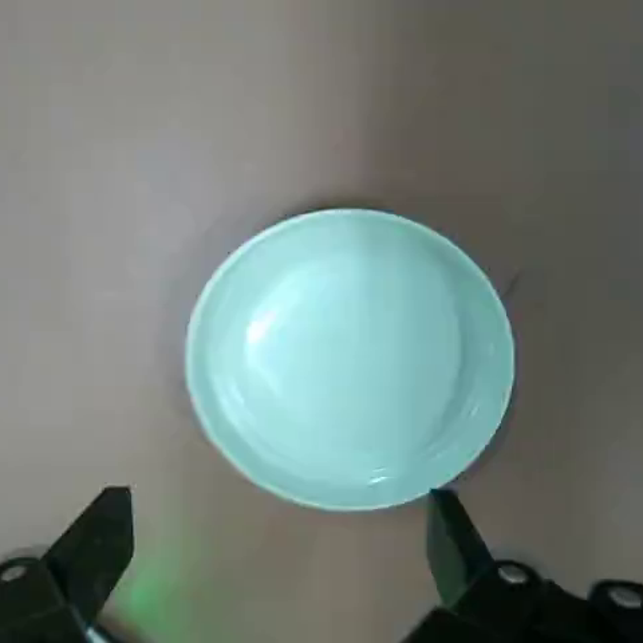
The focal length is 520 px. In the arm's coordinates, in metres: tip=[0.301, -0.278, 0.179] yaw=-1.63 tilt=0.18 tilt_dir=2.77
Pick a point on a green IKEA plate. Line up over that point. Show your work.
Green IKEA plate: pixel (351, 340)
Going straight down, the gripper lands at: (318, 325)
Offset right in the image ≈ 0.021 m
Offset up in the image ≈ -0.010 m
Image right, in the arm's axes = (cos(yaw), sin(yaw)) = (cos(-1.63), sin(-1.63)) = (-0.059, -0.998)
Image up, in the arm's axes = (-sin(yaw), cos(yaw)) = (0.998, -0.059)
Move = offset right × image right + offset up × image up = 0.021 × (-0.059, -0.998) + (-0.010) × (0.998, -0.059) = (-0.011, -0.020) m
New position = tip + move = (0.301, -0.278) + (-0.011, -0.020) = (0.290, -0.298) m
Length of the move = √((-0.011)² + (-0.020)²) = 0.023 m
Lined up before moving (within 0.02 m)? 0.023 ≥ 0.02, so no
